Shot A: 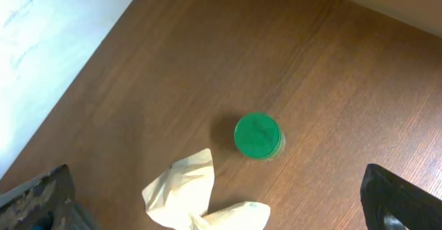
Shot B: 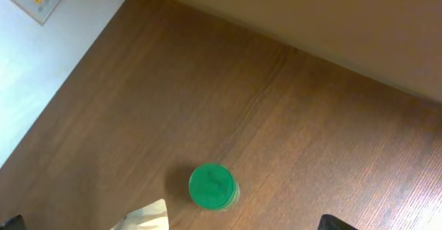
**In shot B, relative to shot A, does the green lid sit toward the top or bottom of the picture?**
Bottom

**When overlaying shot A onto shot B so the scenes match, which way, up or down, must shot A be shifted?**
Down

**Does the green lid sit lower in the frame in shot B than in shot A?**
Yes

